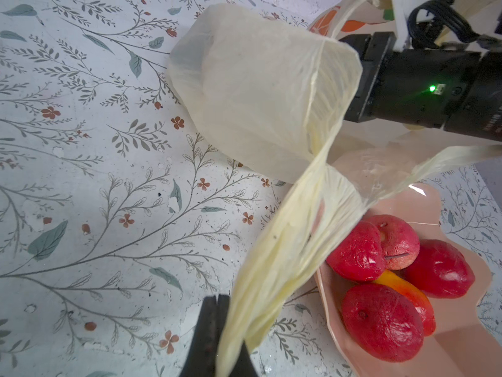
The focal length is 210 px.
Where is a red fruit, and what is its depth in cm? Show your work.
Location: (357, 261)
Edge pixels: (343, 277), (379, 237)
Size in pixels = √((379 - 343)² + (277 - 237)²) = 54 px
Actual size ≈ 5.2 cm
Distance from the camera = focal length · actual size / size in pixels = 210 · 5.2 / 54 = 20.2 cm
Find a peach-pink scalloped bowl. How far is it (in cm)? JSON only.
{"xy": [461, 351], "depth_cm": 21.9}
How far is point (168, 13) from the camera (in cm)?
32.2
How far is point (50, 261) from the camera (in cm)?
16.9
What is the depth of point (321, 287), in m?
0.165
